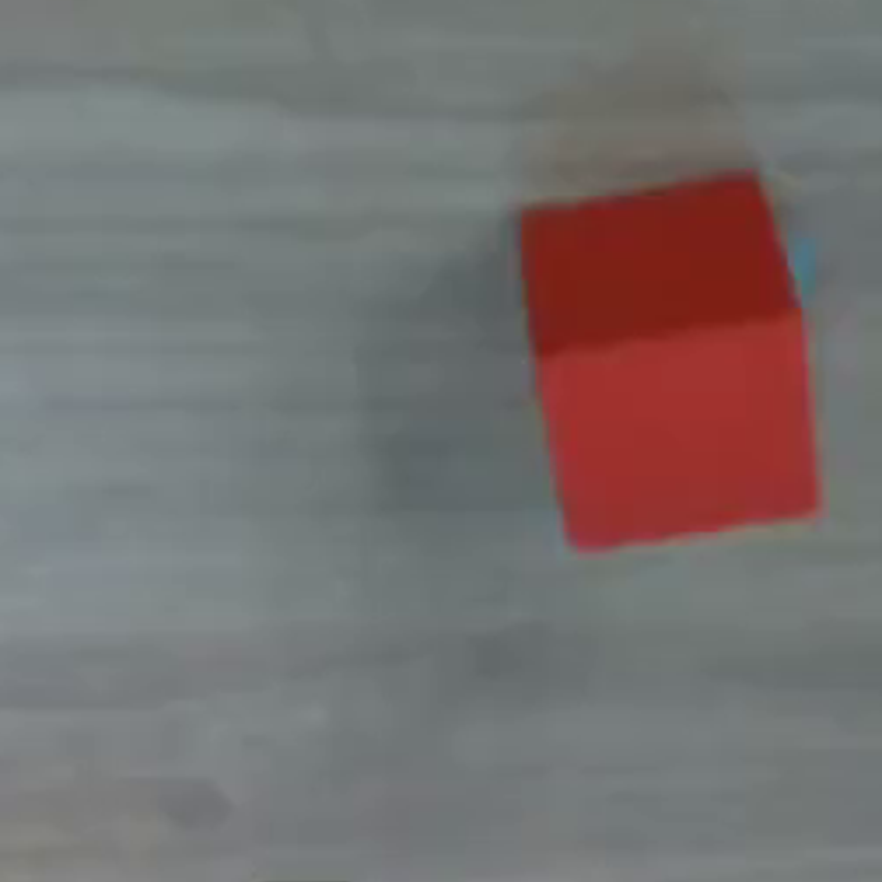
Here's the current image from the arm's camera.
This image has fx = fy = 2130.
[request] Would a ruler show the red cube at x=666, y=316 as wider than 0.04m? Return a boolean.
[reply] False
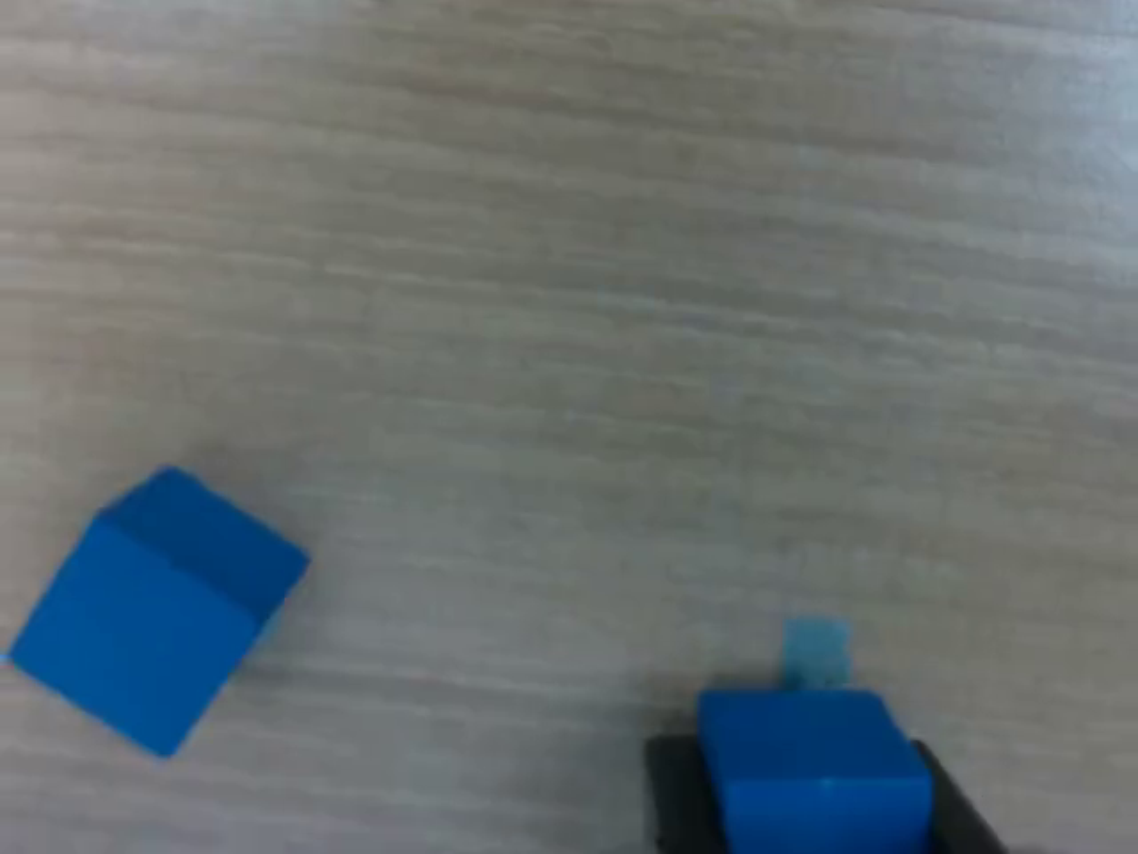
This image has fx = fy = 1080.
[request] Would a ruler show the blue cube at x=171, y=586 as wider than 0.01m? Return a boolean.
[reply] True
